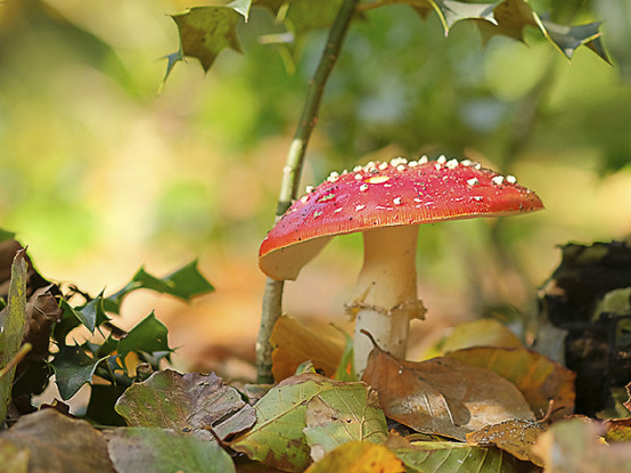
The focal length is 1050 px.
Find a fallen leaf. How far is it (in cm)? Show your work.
Pixel: (443, 394)
Opposite edges: (365, 380), (532, 413)
Size in the image = sqrt((532 - 365)^2 + (413 - 380)^2) = 170 px
Physical size ≈ 7.1 cm
Distance from the camera = focal length * physical size / size in the image = 1050 * 7.1 / 170 = 43.9 cm
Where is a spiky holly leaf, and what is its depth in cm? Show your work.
Pixel: (494, 18)
Opposite edges: (365, 5), (601, 41)
Size in the image = sqrt((601 - 365)^2 + (41 - 5)^2) = 239 px
Physical size ≈ 9.9 cm
Distance from the camera = focal length * physical size / size in the image = 1050 * 9.9 / 239 = 43.5 cm
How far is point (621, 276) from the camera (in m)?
0.519
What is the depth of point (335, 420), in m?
0.384
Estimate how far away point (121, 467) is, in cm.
33.9
